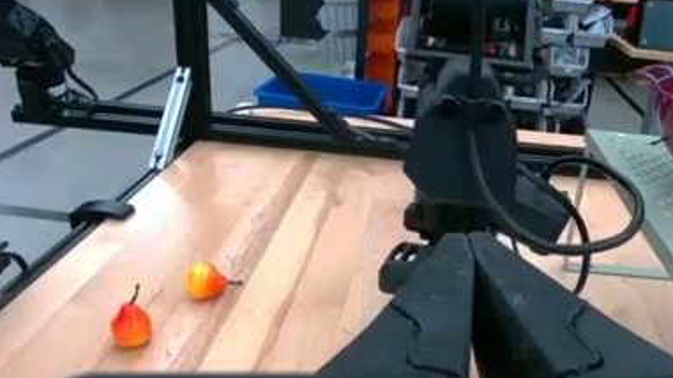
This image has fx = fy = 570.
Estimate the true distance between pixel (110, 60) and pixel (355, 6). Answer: around 175.1 centimeters
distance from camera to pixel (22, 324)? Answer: around 50.1 centimeters
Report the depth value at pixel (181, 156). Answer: around 83.8 centimeters
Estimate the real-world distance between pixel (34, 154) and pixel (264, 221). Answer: around 279.9 centimeters
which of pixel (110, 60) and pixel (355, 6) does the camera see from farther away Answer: pixel (110, 60)
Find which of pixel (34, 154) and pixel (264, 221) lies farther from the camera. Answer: pixel (34, 154)
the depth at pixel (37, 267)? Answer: around 57.5 centimeters
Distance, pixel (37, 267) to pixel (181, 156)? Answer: around 29.6 centimeters
